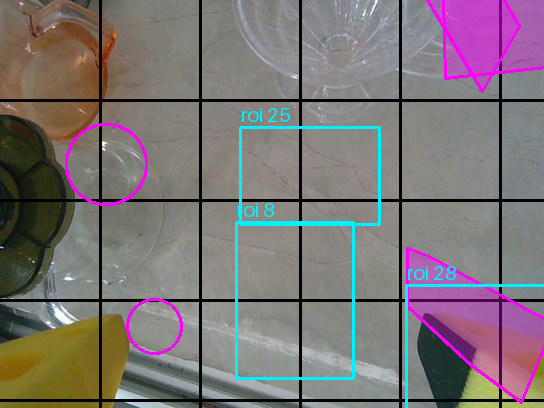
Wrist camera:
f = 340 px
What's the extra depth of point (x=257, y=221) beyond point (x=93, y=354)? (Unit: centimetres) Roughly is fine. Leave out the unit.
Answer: 16
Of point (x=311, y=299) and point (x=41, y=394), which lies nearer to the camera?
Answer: point (x=41, y=394)
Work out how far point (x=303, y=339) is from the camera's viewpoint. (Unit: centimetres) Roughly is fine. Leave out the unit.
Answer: 23
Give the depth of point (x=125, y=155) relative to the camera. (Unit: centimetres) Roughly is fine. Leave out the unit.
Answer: 27
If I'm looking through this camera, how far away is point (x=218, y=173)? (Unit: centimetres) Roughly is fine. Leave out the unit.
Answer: 25
